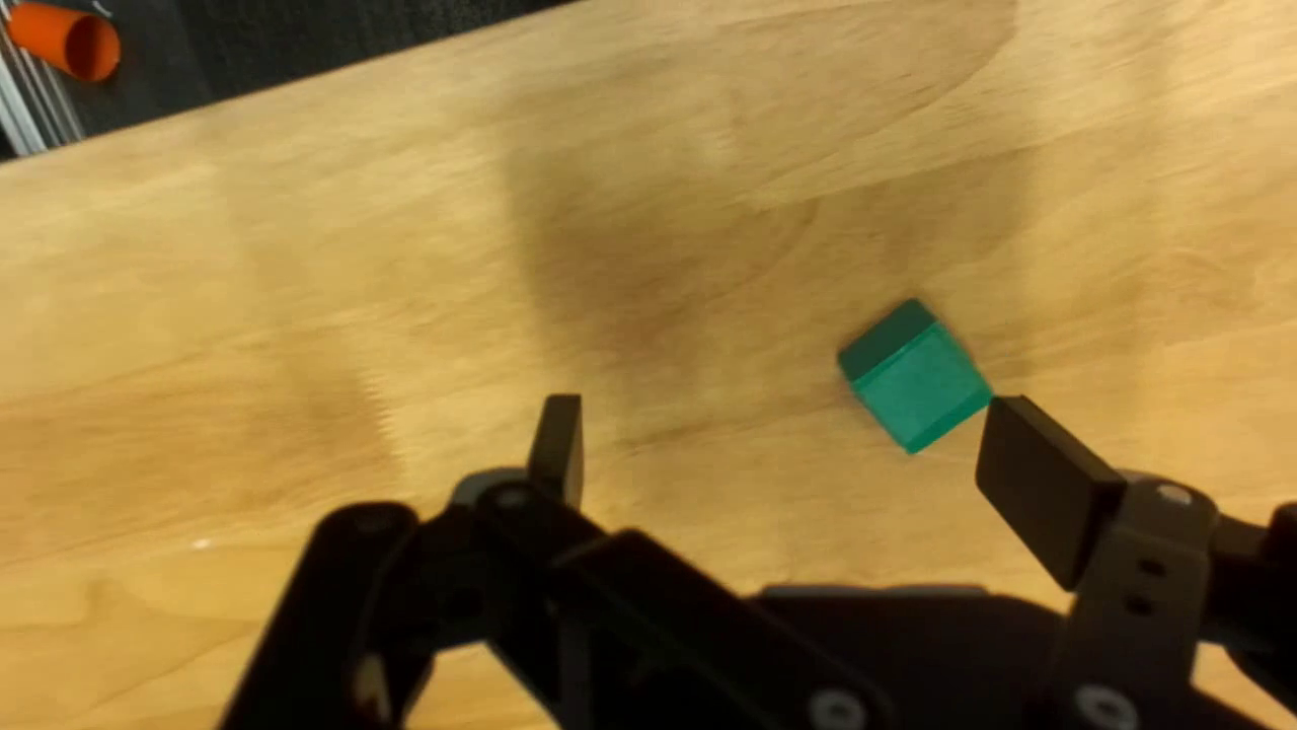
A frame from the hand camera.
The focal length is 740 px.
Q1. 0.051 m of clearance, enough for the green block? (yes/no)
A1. yes

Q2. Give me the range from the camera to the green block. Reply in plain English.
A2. 0.234 m or so.

